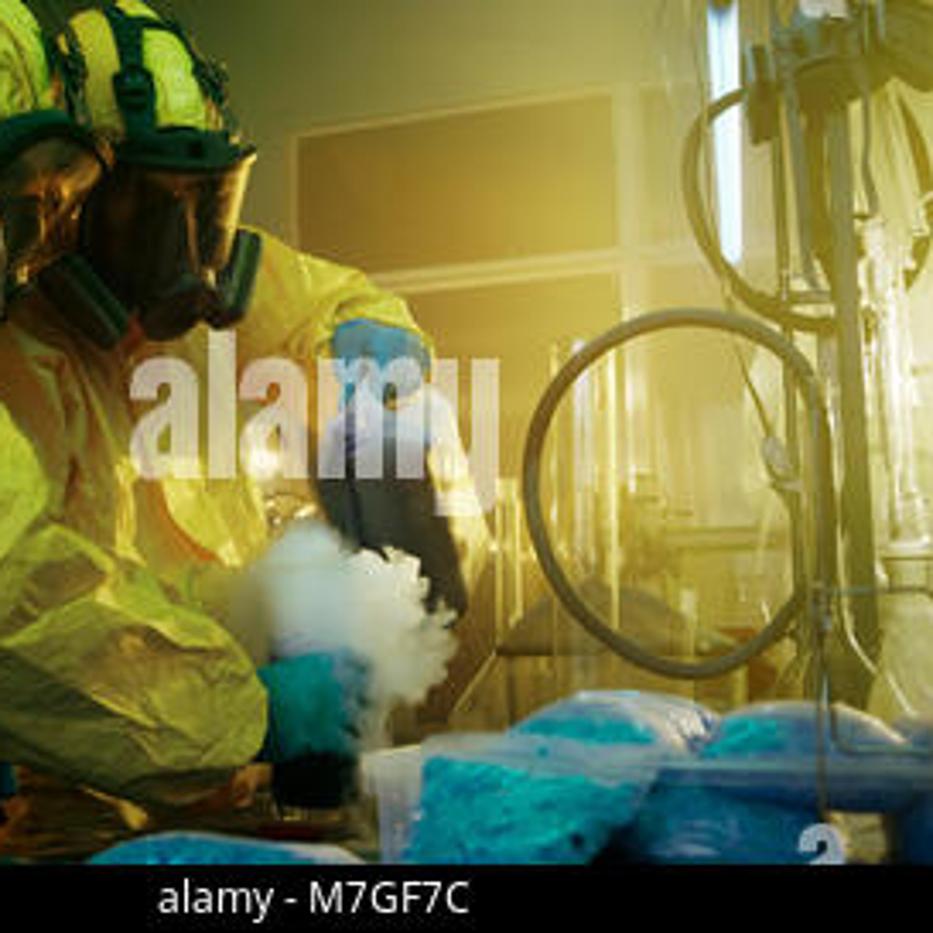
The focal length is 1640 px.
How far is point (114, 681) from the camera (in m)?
1.39
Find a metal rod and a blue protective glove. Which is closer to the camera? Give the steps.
Metal rod: pixel (852, 401), depth: about 141.1 cm
Blue protective glove: pixel (312, 705), depth: about 157.1 cm
Compare the depths: 141.1 < 157.1
Answer: metal rod
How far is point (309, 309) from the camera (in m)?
2.20
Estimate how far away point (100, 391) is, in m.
1.93
